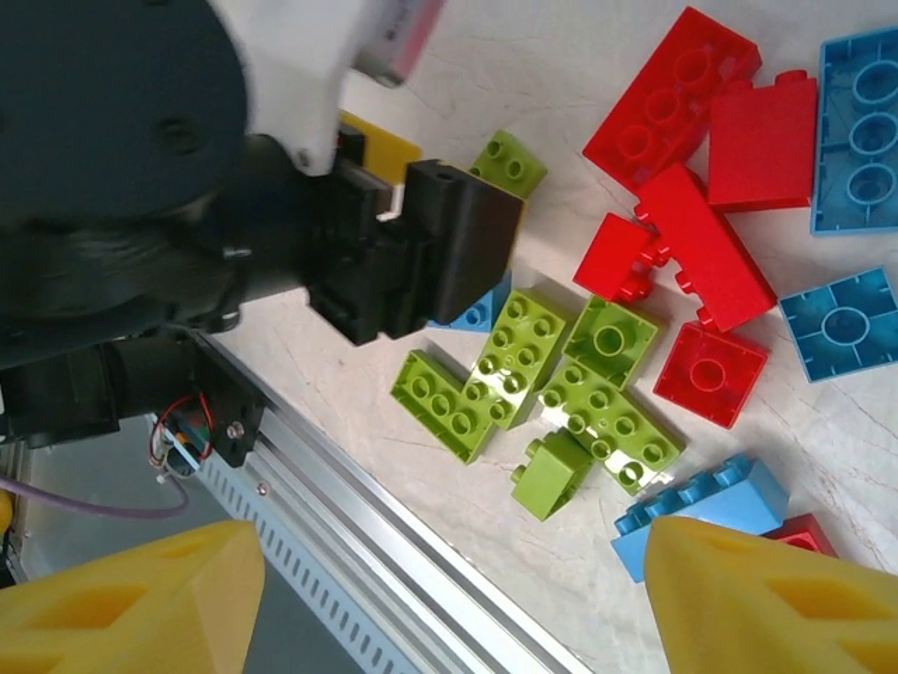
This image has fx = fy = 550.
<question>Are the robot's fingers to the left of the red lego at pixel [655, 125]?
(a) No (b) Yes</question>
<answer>(b) Yes</answer>
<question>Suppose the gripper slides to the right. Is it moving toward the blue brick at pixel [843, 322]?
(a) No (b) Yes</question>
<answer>(b) Yes</answer>
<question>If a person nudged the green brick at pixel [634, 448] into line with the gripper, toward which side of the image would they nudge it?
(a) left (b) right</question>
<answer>(a) left</answer>
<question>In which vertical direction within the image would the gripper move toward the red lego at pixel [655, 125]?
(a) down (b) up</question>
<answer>(b) up</answer>
